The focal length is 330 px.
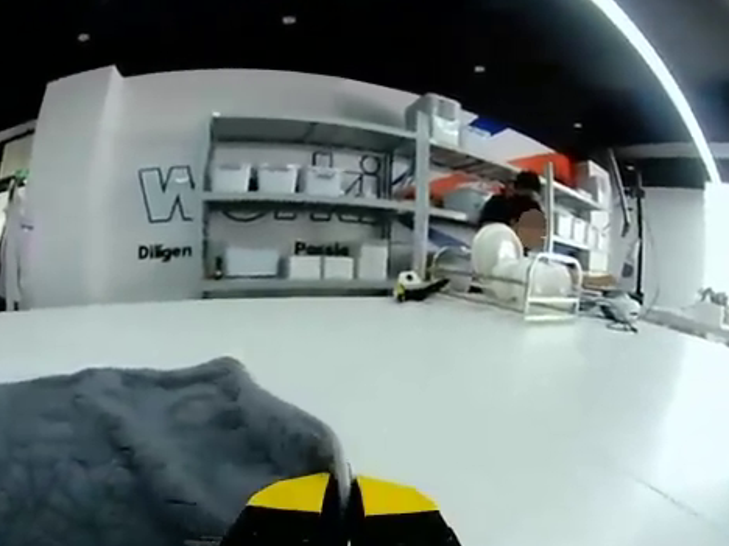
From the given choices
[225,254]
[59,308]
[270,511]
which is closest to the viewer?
[270,511]

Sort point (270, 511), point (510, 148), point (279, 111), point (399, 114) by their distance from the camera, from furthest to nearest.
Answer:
point (510, 148) → point (399, 114) → point (279, 111) → point (270, 511)

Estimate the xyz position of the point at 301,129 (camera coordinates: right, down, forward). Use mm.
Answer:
(-441, -1086, 2275)

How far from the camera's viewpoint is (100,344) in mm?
401

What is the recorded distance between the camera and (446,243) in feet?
10.324

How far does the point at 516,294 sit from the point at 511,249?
202mm

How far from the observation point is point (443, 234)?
123.55 inches

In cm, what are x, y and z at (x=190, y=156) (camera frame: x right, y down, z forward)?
(-137.3, -101.5, 232.1)

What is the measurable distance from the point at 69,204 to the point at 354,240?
2458mm

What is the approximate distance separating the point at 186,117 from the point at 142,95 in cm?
52.1

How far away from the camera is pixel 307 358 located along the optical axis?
417 millimetres

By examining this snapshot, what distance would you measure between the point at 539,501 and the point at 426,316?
2.047 feet

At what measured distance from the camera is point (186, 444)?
0.172m

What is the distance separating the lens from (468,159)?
2.784m

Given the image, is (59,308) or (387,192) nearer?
(59,308)

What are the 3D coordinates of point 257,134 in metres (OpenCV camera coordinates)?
(-0.785, -1.100, 2.303)

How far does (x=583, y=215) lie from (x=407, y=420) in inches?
189.58

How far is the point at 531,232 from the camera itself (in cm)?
178.1

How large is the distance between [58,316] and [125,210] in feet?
6.550

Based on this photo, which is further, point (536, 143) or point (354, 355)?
point (536, 143)

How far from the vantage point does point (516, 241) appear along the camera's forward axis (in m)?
0.958

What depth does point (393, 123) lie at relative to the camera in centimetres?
297.9
